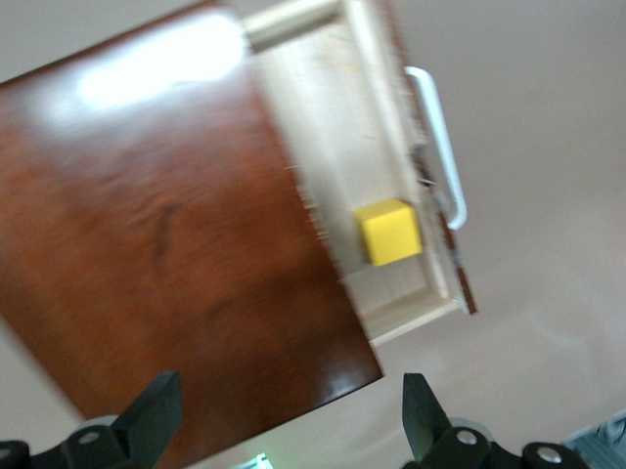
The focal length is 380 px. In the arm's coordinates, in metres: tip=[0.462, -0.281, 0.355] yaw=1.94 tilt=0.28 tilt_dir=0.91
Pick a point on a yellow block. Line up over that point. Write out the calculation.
Yellow block: pixel (387, 222)
Where the gripper would land: (275, 255)
Error right in the image ≈ 0.110 m
Error up in the image ≈ 0.008 m
Image right, in the arm's axes = (cos(yaw), sin(yaw)) = (cos(1.94), sin(1.94)) = (-0.361, 0.933)
Image up, in the arm's axes = (-sin(yaw), cos(yaw)) = (-0.933, -0.361)
Move = error right × image right + error up × image up = 0.110 × (-0.361, 0.933) + 0.008 × (-0.933, -0.361) = (-0.047, 0.100) m
Goal = tip + move = (0.462, -0.281) + (-0.047, 0.100) = (0.415, -0.181) m
Length of the move = √((-0.047)² + 0.100²) = 0.110 m
Lined up before moving (within 0.02 m)? 0.110 ≥ 0.02, so no
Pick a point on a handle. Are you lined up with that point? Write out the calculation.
Handle: pixel (424, 83)
Where the gripper would land: (275, 255)
Error right in the image ≈ 0.210 m
Error up in the image ≈ 0.143 m
Image right, in the arm's axes = (cos(yaw), sin(yaw)) = (cos(1.94), sin(1.94)) = (-0.361, 0.933)
Image up, in the arm's axes = (-sin(yaw), cos(yaw)) = (-0.933, -0.361)
Move = error right × image right + error up × image up = 0.210 × (-0.361, 0.933) + 0.143 × (-0.933, -0.361) = (-0.209, 0.144) m
Goal = tip + move = (0.462, -0.281) + (-0.209, 0.144) = (0.253, -0.137) m
Length of the move = √((-0.209)² + 0.144²) = 0.254 m
Lined up (within 0.02 m)? 0.254 ≥ 0.02, so no
